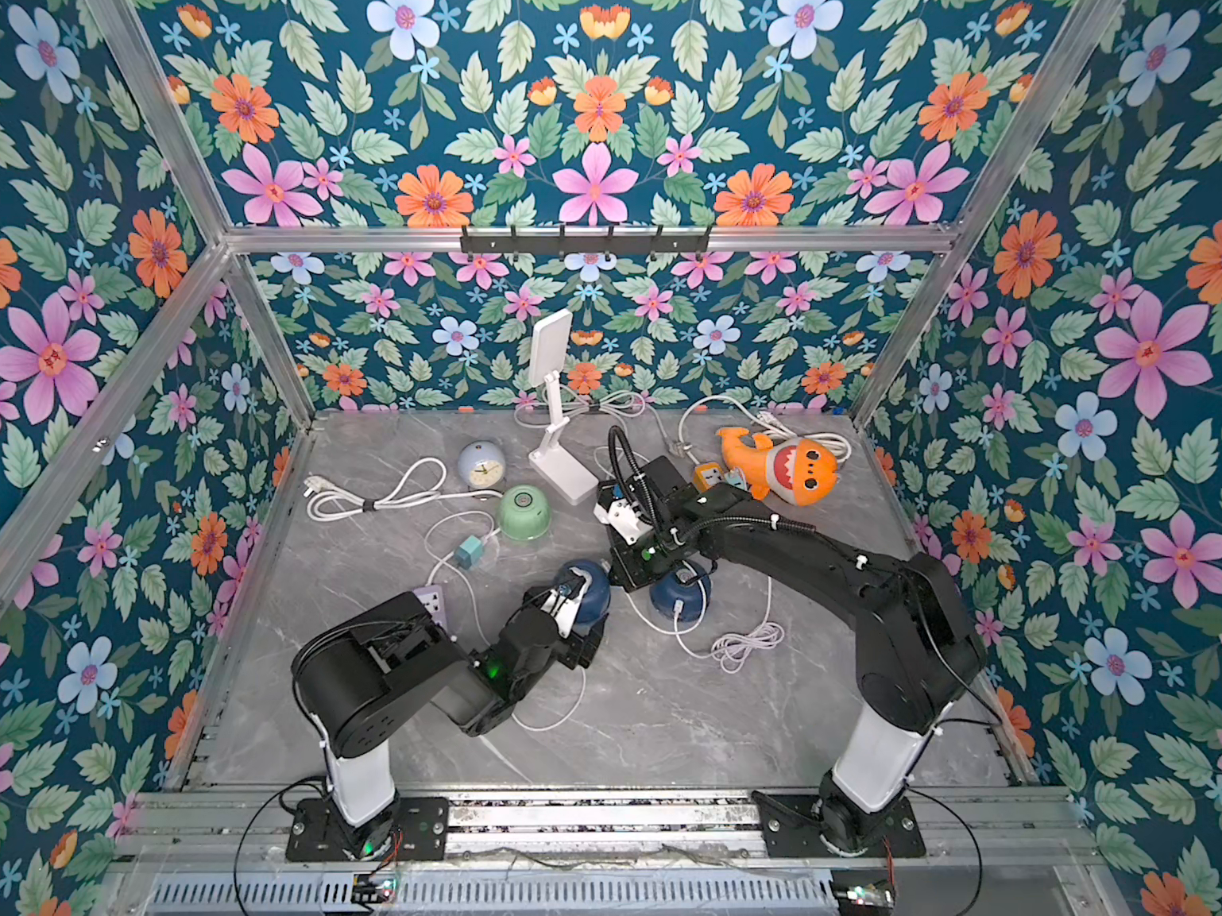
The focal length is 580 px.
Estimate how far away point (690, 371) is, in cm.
119.0
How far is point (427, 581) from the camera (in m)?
0.971
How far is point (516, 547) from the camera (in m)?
1.012
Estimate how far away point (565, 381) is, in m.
1.200
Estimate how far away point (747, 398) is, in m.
1.241
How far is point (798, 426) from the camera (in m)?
1.210
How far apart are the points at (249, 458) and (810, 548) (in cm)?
96.0
